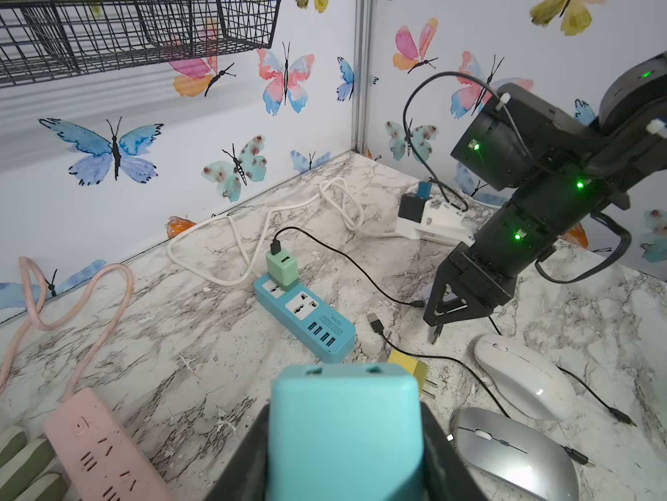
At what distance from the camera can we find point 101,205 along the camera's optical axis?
1.457 ft

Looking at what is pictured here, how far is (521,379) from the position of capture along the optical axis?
31.2 cm

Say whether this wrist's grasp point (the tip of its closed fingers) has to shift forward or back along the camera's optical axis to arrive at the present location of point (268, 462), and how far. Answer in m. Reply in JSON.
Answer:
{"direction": "back", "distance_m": 0.033}

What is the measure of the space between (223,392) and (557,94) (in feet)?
2.282

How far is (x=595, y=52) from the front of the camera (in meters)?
0.448

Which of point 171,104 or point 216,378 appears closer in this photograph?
point 216,378

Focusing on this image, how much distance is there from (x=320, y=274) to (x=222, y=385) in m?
0.202

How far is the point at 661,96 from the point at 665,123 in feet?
0.087

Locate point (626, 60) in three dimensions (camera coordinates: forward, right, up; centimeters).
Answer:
(43.0, 45.3, 27.5)

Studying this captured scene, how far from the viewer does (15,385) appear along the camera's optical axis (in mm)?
323

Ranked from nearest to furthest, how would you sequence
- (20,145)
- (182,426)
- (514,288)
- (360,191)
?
(514,288) → (182,426) → (20,145) → (360,191)

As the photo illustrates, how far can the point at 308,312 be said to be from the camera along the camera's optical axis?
364 mm

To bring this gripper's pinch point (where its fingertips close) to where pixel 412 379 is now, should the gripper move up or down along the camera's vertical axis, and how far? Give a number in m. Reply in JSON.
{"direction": "up", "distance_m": 0.021}

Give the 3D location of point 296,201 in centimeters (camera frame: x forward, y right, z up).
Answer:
(60.8, -7.8, 9.8)

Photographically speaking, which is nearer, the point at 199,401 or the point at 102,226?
the point at 199,401

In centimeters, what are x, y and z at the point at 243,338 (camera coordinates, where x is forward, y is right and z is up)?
(37.1, -11.8, -10.9)

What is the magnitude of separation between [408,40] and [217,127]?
458 mm

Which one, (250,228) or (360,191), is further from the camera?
(360,191)

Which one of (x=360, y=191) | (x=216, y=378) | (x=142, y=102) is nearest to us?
(x=216, y=378)

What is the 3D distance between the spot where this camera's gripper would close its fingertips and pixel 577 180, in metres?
0.240

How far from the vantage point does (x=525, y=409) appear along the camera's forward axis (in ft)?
1.023

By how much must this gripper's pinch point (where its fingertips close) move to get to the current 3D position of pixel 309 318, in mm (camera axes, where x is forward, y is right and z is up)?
(265, -32, -30)

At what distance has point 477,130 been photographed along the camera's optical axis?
23.2cm

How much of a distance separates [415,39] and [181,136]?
52.6 cm

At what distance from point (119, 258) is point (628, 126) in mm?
651

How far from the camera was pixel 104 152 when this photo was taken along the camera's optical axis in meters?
0.422

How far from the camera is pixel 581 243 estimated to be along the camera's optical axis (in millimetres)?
577
